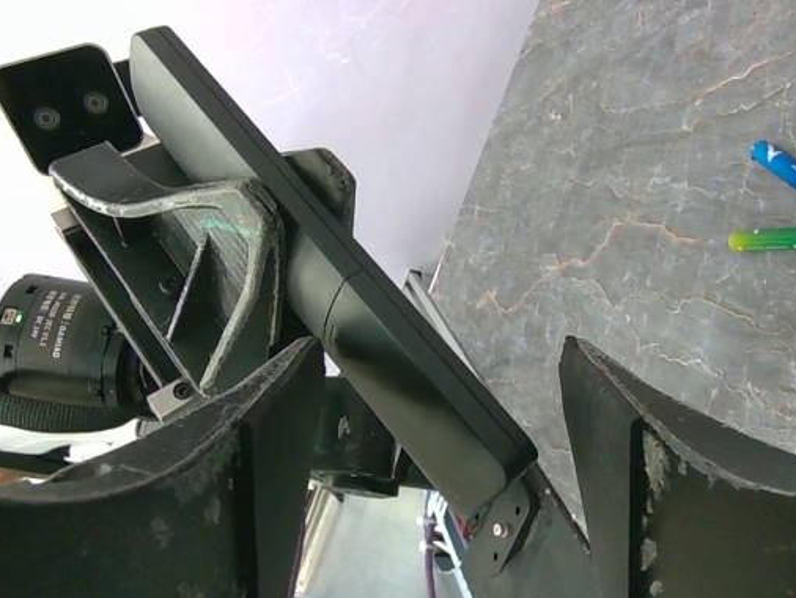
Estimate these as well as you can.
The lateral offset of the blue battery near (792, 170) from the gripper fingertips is 6 in to the right.
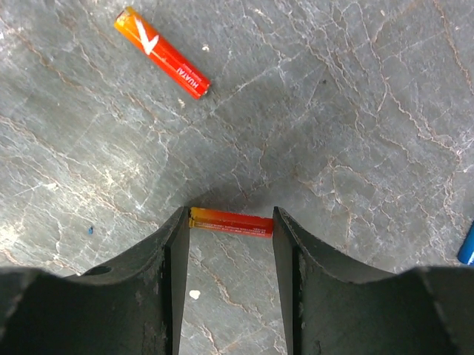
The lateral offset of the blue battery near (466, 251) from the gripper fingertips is 6 in to the right.
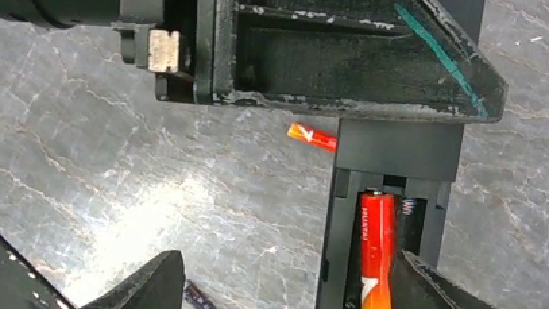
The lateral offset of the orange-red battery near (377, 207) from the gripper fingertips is 1 in to the right.
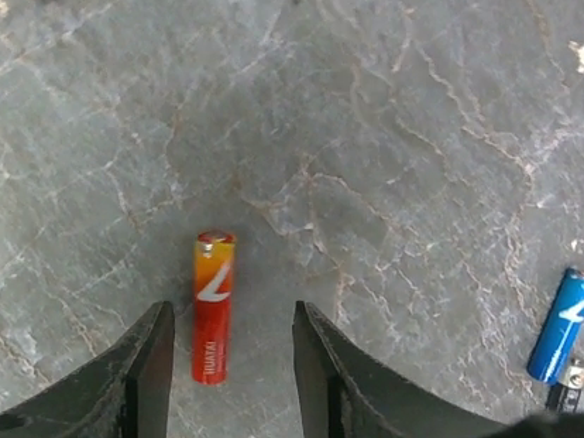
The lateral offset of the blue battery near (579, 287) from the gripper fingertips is 5 in to the right.
